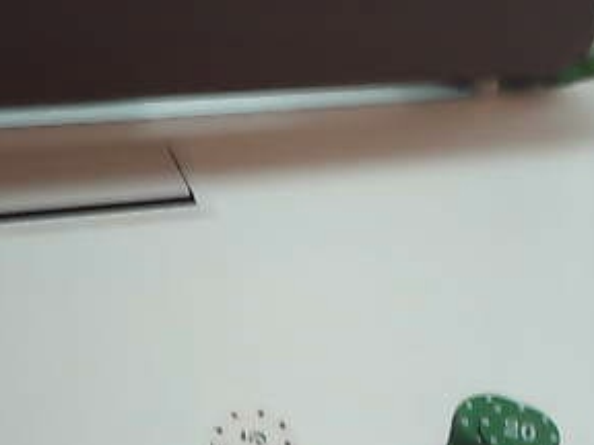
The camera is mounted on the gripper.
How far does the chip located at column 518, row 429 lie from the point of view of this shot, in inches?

17.4

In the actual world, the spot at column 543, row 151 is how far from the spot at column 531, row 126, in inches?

2.0

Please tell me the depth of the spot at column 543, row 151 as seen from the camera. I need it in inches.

32.1

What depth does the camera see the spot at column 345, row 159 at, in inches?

30.3

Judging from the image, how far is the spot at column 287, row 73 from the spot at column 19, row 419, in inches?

16.4

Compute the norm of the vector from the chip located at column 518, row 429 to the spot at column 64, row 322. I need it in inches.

10.8

